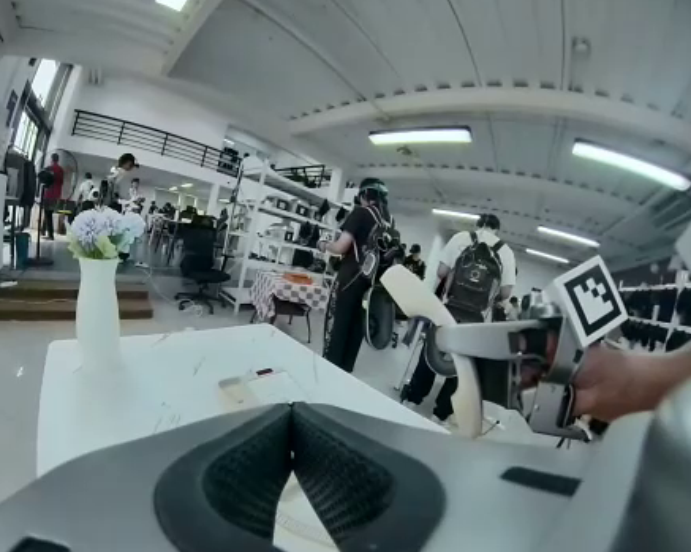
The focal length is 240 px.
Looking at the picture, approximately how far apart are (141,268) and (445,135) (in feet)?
13.655

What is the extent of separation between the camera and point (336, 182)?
4.595 metres

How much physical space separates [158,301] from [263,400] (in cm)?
291.2

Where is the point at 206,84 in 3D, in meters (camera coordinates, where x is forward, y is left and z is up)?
(2.223, 1.584, 2.468)

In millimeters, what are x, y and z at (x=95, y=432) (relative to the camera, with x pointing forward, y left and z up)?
(187, 360, -235)

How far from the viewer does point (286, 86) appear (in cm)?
245.3

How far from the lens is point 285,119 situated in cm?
329.6

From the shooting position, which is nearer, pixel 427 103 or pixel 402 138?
pixel 427 103

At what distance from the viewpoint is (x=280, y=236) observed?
3375mm

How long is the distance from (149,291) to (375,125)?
3.757m

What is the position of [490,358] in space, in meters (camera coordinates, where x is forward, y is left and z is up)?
(0.204, -0.136, -0.072)

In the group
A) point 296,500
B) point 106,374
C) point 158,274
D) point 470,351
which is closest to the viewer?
point 470,351

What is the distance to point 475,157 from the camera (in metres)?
3.348

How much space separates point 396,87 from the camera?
7.445ft

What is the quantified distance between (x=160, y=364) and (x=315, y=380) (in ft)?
1.276

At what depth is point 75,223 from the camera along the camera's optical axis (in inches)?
9.03

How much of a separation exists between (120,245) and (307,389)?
20.31 inches

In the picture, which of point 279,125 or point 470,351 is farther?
point 279,125

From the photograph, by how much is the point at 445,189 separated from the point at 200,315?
5.026 metres

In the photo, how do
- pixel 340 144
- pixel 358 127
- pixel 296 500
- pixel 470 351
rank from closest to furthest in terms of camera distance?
pixel 470 351 < pixel 296 500 < pixel 358 127 < pixel 340 144

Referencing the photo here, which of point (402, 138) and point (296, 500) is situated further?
point (402, 138)

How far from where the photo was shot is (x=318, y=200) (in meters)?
3.865

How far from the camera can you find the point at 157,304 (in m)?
2.258
